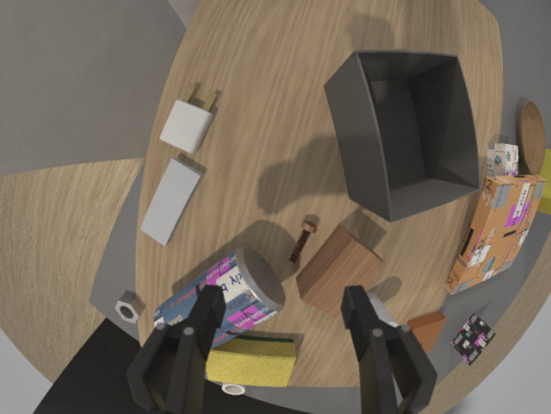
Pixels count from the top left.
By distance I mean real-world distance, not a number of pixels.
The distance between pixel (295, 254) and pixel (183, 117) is 15.9 cm.
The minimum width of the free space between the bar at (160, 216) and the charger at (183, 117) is 1.1 cm.
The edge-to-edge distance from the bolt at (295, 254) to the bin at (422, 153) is 4.0 cm.
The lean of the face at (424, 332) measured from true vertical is 90°.
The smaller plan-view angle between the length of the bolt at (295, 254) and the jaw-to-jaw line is 66°.
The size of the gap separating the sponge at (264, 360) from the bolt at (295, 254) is 11.1 cm.
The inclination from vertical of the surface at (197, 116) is 90°.
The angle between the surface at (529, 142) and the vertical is 90°.
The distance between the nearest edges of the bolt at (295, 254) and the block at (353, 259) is 1.4 cm.
